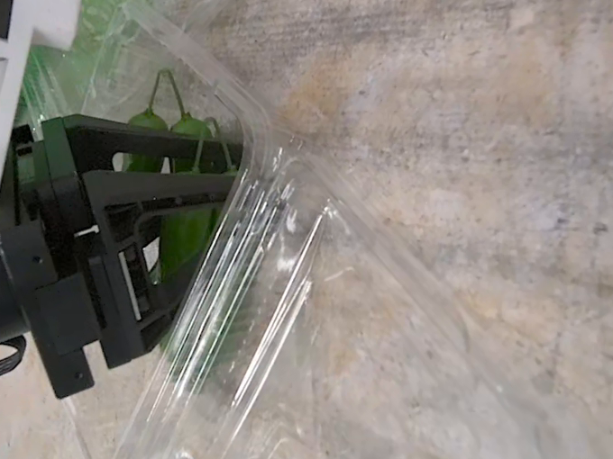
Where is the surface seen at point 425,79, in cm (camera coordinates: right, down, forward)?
(4.2, -5.1, 21.9)

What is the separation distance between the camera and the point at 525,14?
19.5 cm

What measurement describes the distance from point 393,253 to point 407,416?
0.054 m

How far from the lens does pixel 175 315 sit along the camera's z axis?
8.97 inches

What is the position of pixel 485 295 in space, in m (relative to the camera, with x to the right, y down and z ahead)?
(0.057, 0.019, 0.200)

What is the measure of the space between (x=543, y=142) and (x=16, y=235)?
16.4 cm

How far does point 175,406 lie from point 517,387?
185mm

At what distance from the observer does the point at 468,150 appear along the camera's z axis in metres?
0.207

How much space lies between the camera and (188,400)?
30.7cm

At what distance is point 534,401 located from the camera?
0.188 metres

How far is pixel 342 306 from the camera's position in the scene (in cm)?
24.1

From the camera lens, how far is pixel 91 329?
0.200m

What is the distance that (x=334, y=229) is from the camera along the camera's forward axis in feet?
0.806

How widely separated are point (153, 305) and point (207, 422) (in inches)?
3.79

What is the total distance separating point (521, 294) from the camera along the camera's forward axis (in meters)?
0.192

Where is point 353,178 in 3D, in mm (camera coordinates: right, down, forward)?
(18, -20, 240)

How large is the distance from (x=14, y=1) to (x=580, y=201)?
0.580ft
